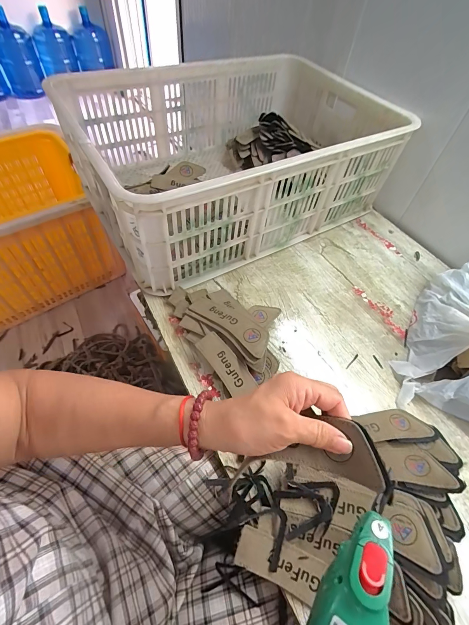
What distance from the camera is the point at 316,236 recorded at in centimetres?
65.8

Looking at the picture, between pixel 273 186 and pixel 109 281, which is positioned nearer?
pixel 273 186

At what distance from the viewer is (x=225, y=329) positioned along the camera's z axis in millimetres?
447

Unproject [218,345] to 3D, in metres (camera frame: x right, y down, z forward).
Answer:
(-0.024, 0.050, 0.435)

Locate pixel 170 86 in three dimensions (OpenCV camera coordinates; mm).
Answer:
(-151, -529, 682)

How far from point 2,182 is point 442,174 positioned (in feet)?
5.23

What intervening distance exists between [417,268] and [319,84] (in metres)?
0.52

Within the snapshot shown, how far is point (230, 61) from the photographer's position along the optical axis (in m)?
0.71

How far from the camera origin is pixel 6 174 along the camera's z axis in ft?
4.09

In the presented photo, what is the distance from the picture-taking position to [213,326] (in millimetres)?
459

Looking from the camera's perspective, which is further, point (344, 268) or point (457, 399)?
point (344, 268)

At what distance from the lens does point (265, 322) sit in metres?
0.48

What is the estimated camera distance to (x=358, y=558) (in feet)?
0.59

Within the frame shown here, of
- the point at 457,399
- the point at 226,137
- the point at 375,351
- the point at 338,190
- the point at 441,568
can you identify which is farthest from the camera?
the point at 226,137

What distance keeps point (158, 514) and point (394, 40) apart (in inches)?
42.99

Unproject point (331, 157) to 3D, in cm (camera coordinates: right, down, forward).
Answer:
(16.3, -26.2, 49.0)

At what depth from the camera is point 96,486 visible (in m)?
0.34

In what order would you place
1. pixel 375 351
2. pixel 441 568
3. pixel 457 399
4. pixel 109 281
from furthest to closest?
1. pixel 109 281
2. pixel 375 351
3. pixel 457 399
4. pixel 441 568

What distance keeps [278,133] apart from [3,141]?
47.24 inches

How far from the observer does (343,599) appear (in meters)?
0.18

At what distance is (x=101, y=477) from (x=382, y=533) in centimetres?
30.4

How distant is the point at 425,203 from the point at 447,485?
58.6cm

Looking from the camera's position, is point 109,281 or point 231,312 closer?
point 231,312
